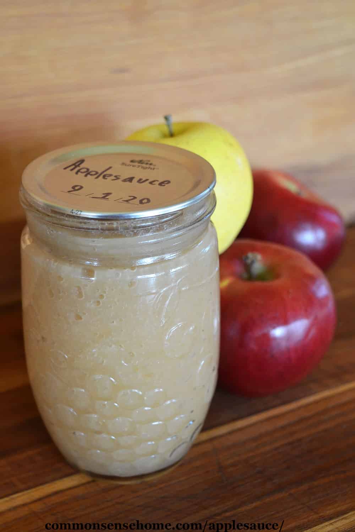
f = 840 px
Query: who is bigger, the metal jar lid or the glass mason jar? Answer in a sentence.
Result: Size-wise, of the metal jar lid and the glass mason jar, the bigger one is the glass mason jar.
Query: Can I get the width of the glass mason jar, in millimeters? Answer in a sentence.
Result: The glass mason jar is approximately 68 mm in width.
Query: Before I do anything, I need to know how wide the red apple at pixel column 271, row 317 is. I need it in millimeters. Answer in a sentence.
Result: To fit around the red apple at pixel column 271, row 317, the fingers should spread 64 mm.
